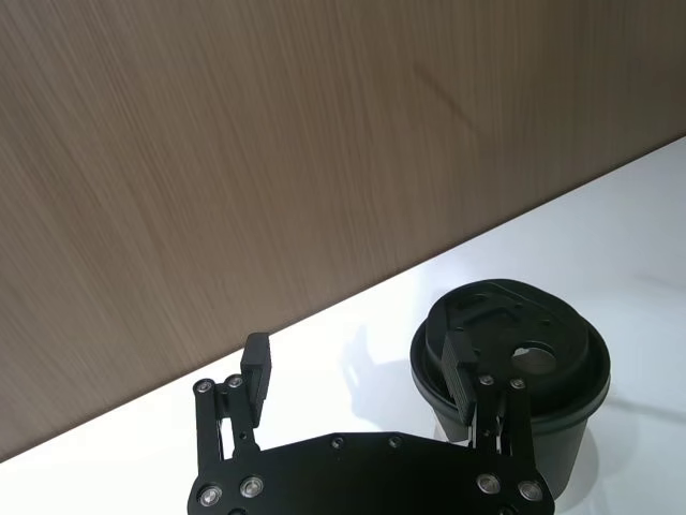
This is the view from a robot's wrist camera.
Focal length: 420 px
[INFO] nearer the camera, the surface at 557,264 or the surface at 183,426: The surface at 183,426.
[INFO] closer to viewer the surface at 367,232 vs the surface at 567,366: The surface at 567,366.
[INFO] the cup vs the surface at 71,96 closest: The cup.
